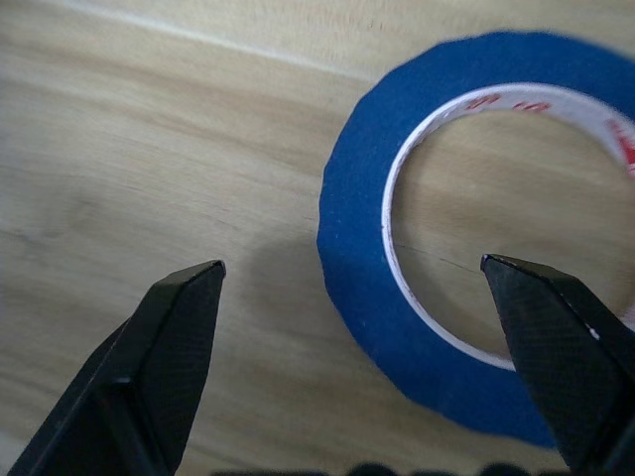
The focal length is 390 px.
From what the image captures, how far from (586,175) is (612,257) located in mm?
27

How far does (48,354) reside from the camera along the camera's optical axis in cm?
12.2

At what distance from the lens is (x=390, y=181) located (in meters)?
0.114

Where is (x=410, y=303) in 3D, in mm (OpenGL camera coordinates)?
(26, -18, -107)

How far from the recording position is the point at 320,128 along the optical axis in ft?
0.422

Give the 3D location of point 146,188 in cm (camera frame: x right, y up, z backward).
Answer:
(-5.7, 1.7, -12.9)

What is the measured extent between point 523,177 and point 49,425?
5.37 inches

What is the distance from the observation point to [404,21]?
0.440 feet

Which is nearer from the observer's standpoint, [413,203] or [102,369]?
[102,369]

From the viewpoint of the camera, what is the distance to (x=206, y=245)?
0.411 ft

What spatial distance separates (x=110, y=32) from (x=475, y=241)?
148mm

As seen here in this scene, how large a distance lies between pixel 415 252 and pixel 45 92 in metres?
0.142

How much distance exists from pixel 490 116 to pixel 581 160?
0.106 ft

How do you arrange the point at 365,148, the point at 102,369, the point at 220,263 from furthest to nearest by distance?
the point at 365,148 → the point at 220,263 → the point at 102,369

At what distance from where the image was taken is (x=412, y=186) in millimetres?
126

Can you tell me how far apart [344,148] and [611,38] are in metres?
0.098

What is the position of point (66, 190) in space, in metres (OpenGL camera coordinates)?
(-0.085, 0.017, -0.132)

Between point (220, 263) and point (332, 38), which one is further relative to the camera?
point (332, 38)

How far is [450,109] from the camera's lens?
121 millimetres

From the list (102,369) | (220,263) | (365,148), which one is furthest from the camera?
(365,148)

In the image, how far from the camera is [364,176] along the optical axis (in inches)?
4.61

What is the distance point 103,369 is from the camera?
6.1cm

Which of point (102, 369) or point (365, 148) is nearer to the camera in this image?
point (102, 369)
